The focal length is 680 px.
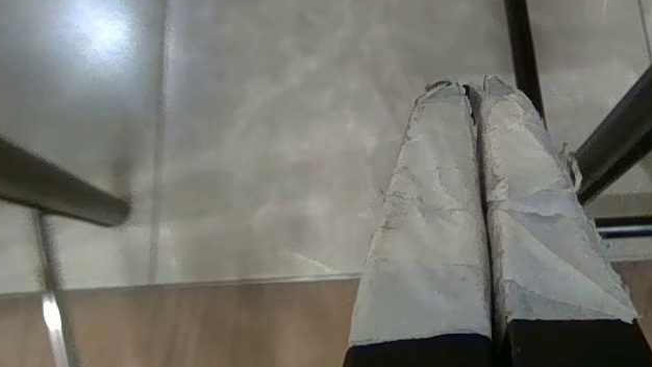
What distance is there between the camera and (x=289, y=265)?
2.525 feet

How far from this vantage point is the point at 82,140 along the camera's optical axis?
0.82 meters

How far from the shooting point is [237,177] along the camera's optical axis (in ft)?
2.62

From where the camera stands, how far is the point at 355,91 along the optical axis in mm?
815

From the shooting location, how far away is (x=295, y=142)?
804 millimetres

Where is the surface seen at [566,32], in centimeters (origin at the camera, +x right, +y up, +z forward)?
(30.4, 19.0, 81.9)

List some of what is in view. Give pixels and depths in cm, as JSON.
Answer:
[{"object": "grey tiled floor", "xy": [283, 18], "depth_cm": 84.4}]

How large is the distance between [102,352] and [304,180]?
0.28 m

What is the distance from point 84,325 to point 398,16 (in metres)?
0.50

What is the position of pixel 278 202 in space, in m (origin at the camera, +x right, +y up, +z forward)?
(-0.051, -0.021, 0.787)

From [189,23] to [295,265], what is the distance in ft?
1.07

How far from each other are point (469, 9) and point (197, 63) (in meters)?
0.34

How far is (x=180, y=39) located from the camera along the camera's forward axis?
0.84m

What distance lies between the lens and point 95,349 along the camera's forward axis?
764 millimetres

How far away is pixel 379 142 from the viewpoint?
797mm
